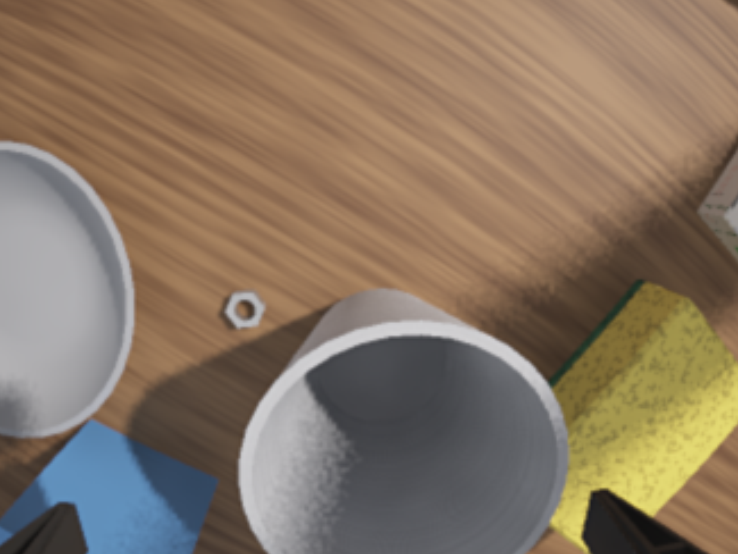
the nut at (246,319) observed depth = 21.1 cm
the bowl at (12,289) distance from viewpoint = 20.4 cm
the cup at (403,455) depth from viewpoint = 19.8 cm
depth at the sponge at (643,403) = 18.9 cm
